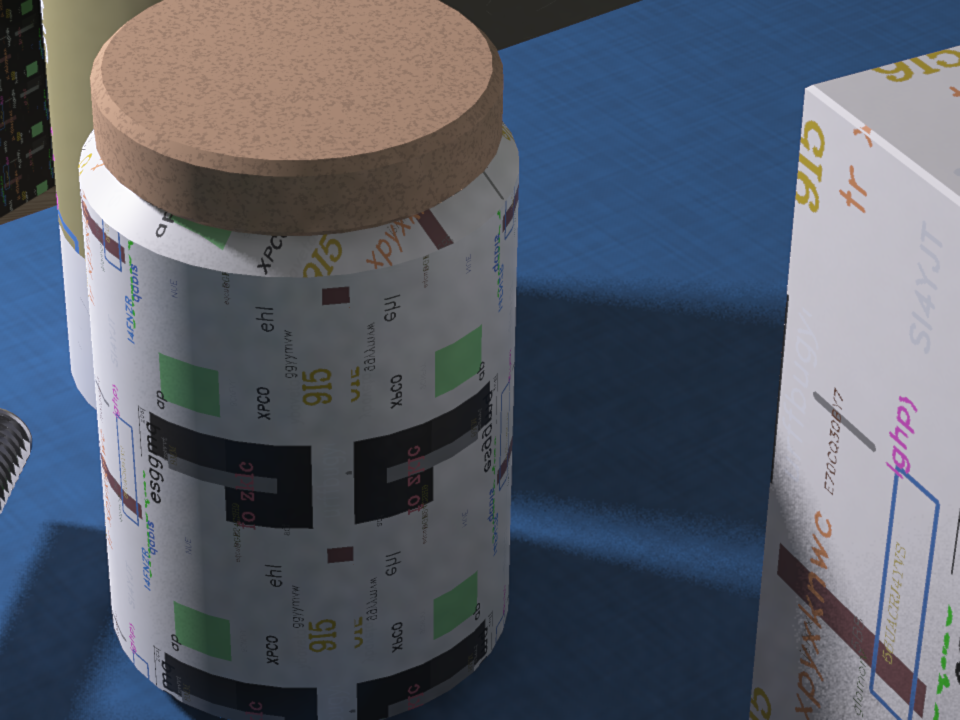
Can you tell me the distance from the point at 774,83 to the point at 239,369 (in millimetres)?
307

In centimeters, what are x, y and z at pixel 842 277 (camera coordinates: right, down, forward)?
(5.6, -1.3, 44.2)

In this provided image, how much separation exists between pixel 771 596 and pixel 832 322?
63mm

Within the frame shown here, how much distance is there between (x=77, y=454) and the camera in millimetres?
624

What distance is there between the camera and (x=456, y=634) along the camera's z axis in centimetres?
54.6

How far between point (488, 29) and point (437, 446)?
2.17 m

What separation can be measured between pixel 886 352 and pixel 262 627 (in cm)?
14.7

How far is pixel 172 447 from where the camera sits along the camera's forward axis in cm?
51.3

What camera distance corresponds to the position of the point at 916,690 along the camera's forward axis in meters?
0.46

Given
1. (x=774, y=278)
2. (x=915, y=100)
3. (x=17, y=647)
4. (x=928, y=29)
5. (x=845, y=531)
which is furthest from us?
(x=928, y=29)

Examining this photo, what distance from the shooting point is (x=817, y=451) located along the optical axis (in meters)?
0.46

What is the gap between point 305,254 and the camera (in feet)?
1.59

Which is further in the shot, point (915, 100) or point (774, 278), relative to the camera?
point (774, 278)

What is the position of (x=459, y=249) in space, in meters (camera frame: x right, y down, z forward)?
(-0.004, -0.019, 0.496)

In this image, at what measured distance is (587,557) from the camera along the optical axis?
596mm

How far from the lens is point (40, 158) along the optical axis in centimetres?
235.8

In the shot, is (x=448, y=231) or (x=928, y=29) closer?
(x=448, y=231)
